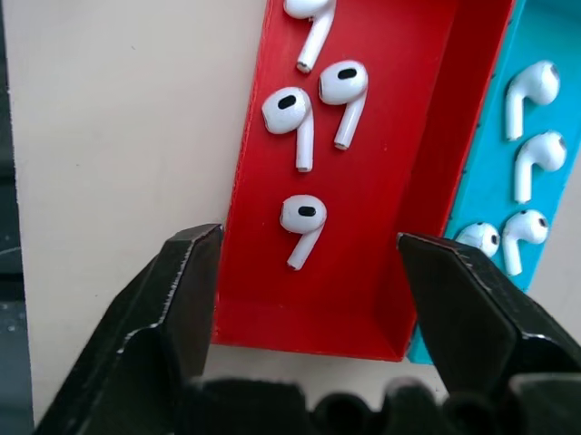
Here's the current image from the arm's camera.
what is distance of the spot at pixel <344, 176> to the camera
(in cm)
14.1 centimeters

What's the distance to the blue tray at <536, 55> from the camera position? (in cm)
14.1 centimeters

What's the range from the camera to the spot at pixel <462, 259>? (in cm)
7.5 centimeters

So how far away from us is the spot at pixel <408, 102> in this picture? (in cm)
13.9 centimeters

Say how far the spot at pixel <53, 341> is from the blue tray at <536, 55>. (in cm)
22.2 centimeters

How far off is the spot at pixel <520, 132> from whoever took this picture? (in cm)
14.2 centimeters

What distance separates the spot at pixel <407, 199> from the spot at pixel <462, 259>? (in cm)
7.2 centimeters

